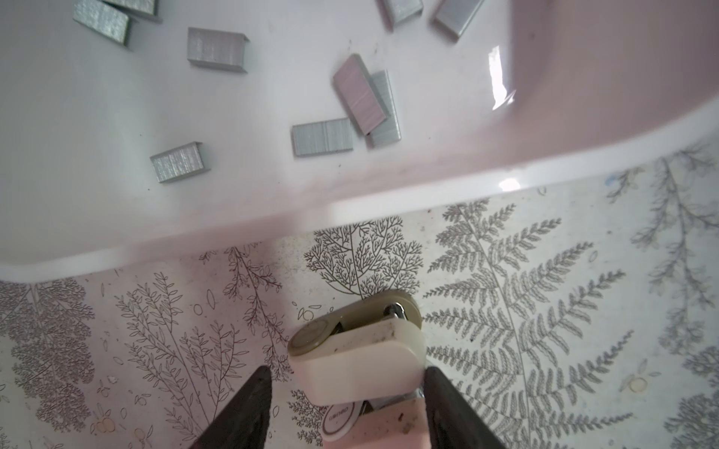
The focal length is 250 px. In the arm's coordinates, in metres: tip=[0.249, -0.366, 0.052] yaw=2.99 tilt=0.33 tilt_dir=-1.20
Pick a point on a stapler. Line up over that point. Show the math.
Stapler: pixel (358, 354)
Going straight down, the gripper lands at: (350, 366)
Gap right in the picture ~ 0.003 m
Gap up in the picture ~ 0.007 m
Picture right, in the arm's axes = (cos(yaw), sin(yaw)) = (cos(2.99), sin(2.99)) = (-0.989, 0.151)
Picture up, in the arm's axes = (-sin(yaw), cos(yaw)) = (-0.151, -0.989)
Move = gap right * picture right + gap up * picture up = 0.003 * (-0.989, 0.151) + 0.007 * (-0.151, -0.989) = (-0.004, -0.006) m
Target = tip + move = (0.249, -0.366) + (-0.004, -0.006) = (0.245, -0.372) m
Distance to move = sqrt((-0.004)**2 + (-0.006)**2) = 0.007 m
Lined up before the move (within 0.02 m)? 0.007 < 0.02, so yes
